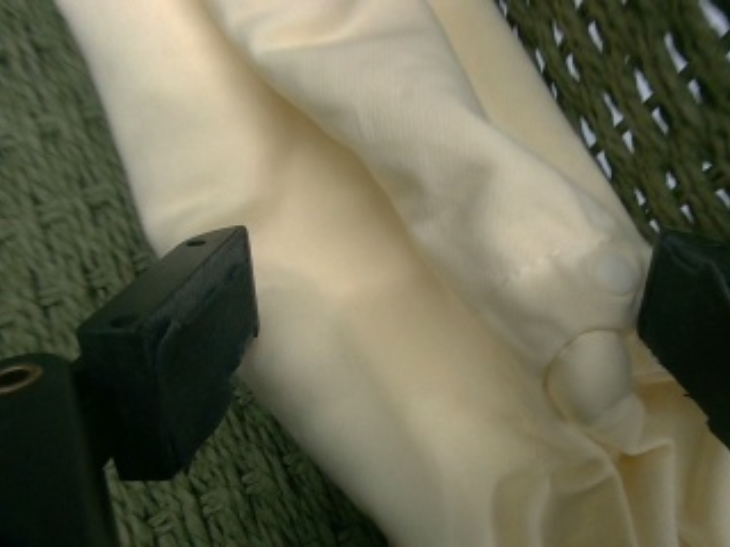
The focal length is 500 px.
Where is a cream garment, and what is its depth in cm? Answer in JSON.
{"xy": [363, 135], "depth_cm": 10.0}
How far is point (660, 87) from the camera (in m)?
0.107
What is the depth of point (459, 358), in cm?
11.4
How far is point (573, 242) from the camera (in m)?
0.093
